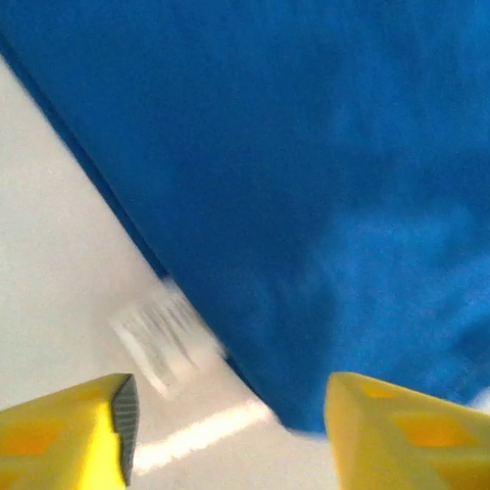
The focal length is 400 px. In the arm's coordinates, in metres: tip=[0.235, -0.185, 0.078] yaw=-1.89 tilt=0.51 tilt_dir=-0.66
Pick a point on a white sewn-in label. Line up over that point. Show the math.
White sewn-in label: at (165, 334)
Spot straight below the gripper: (200, 340)
Error right in the picture ≈ -0.014 m
Error up in the picture ≈ 0.003 m
Picture right, in the arm's axes = (cos(yaw), sin(yaw)) = (cos(-1.89), sin(-1.89)) = (-0.314, -0.949)
Picture up, in the arm's axes = (-sin(yaw), cos(yaw)) = (0.949, -0.314)
Move = error right · picture right + error up · picture up = -0.014 · (-0.314, -0.949) + 0.003 · (0.949, -0.314) = (0.007, 0.012) m
New position = tip + move = (0.235, -0.185) + (0.007, 0.012) = (0.242, -0.173) m
Distance to move = √(0.007² + 0.012²) = 0.014 m
Lined up to begin with (within 0.02 m)? 0.014 < 0.02, so yes
